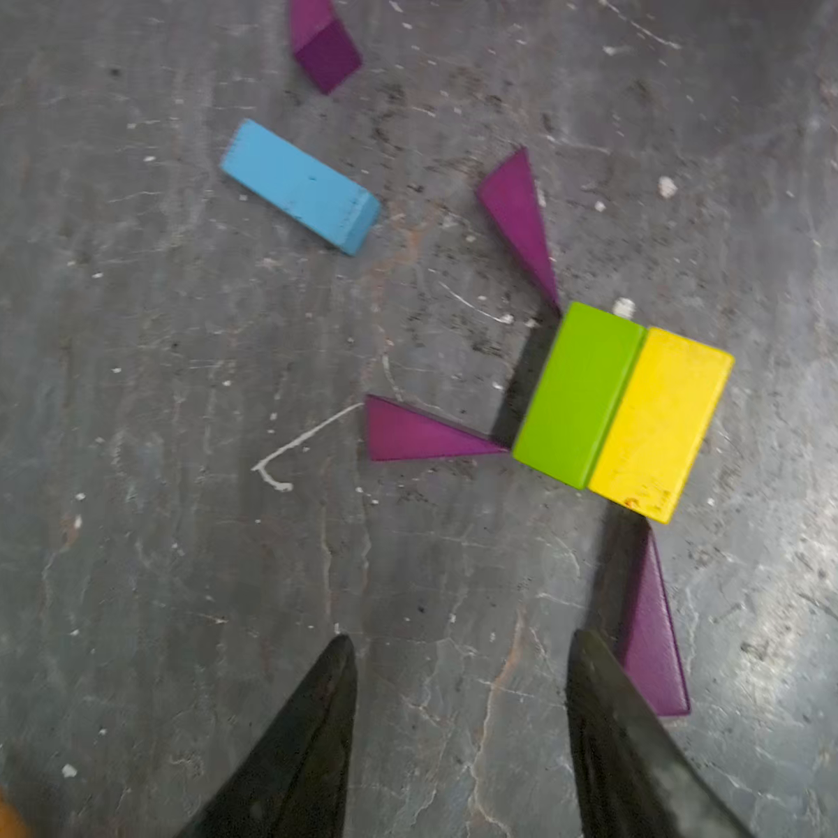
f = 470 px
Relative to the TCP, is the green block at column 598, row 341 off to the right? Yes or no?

Yes.

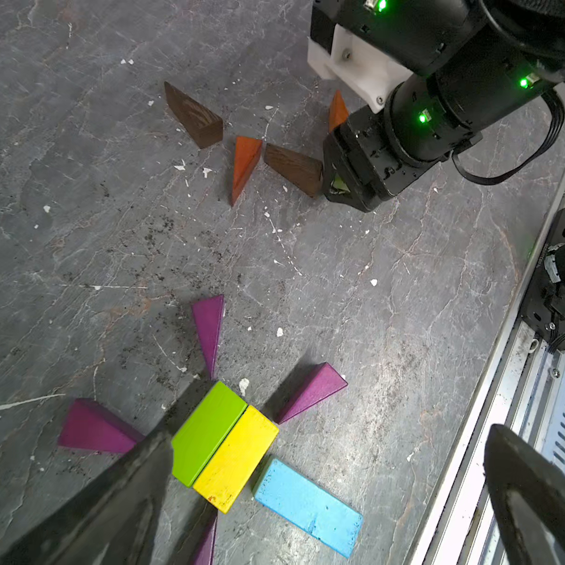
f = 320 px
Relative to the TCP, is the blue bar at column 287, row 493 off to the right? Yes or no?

No.

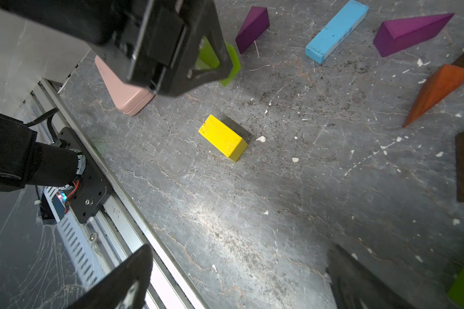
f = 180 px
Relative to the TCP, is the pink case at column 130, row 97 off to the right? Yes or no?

No.

